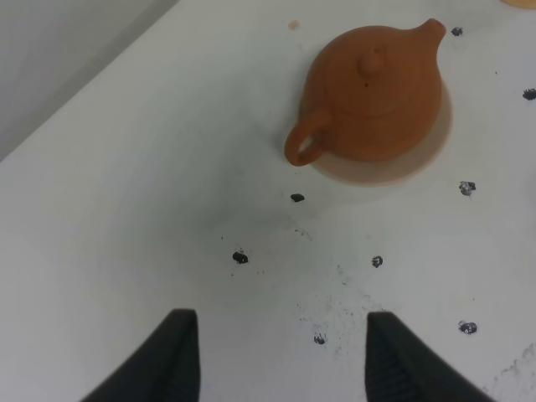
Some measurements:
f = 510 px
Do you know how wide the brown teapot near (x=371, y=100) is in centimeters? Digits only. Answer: 9.1
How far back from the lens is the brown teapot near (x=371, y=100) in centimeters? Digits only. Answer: 31.7
